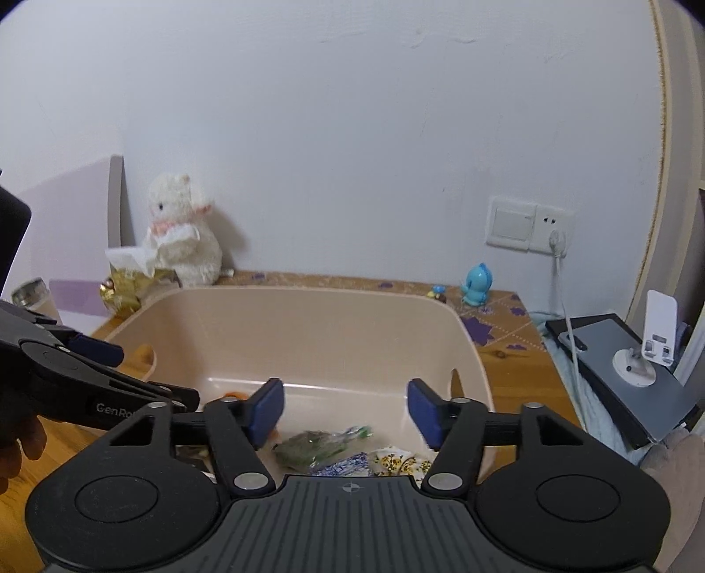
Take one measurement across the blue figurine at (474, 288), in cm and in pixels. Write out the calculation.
Actual span ≈ 7.6 cm
Edge pixels: (469, 305), (483, 262)
Apparent span = √((483 - 469)² + (305 - 262)²) = 45 px
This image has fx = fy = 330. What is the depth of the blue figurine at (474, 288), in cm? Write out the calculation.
Depth = focal length · actual span / apparent span = 330 · 7.6 / 45 = 55.7 cm
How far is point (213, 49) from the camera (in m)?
0.450
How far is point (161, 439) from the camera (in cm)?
6.6
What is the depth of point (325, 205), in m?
0.585
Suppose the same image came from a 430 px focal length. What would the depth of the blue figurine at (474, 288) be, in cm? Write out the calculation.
Depth = focal length · actual span / apparent span = 430 · 7.6 / 45 = 72.6 cm
